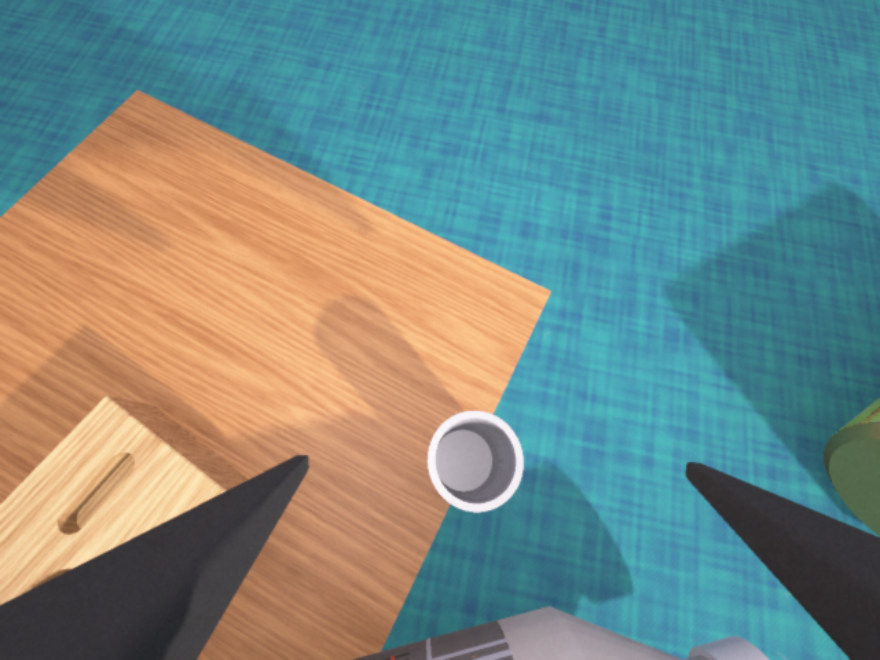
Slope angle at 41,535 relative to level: 0 degrees
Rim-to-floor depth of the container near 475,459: 0.038 m
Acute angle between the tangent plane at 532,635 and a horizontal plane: 78 degrees
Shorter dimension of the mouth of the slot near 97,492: 0.009 m
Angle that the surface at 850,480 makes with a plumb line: 0 degrees
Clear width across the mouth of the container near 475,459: 0.026 m
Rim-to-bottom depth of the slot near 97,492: 0.007 m
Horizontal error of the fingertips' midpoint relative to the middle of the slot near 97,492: 0.124 m
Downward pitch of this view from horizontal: 71 degrees
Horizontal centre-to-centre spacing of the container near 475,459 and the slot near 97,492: 0.124 m
